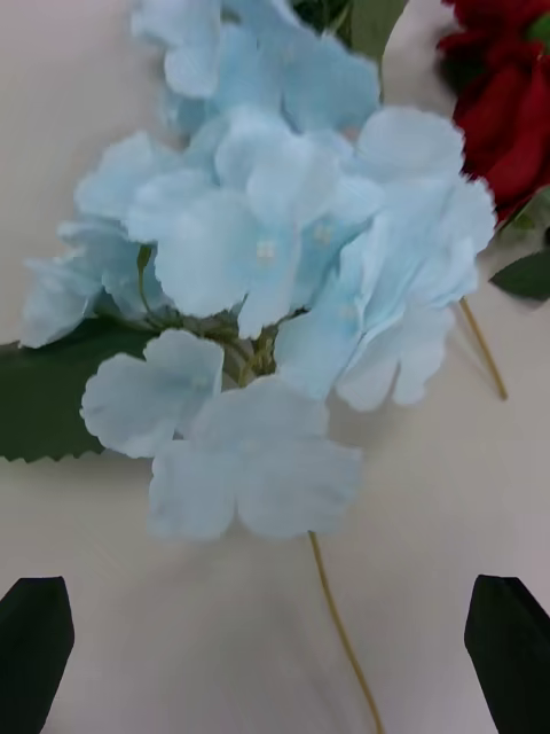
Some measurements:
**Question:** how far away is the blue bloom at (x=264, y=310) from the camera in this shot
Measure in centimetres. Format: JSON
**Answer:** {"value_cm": 13.5}

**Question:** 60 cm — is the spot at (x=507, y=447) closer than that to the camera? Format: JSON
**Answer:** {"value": true}

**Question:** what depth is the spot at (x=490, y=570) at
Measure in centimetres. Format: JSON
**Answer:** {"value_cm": 25.0}

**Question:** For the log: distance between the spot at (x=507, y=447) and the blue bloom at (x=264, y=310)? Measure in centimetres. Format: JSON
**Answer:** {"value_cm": 20.4}

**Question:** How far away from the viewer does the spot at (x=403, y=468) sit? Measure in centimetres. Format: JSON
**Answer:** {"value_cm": 23.9}

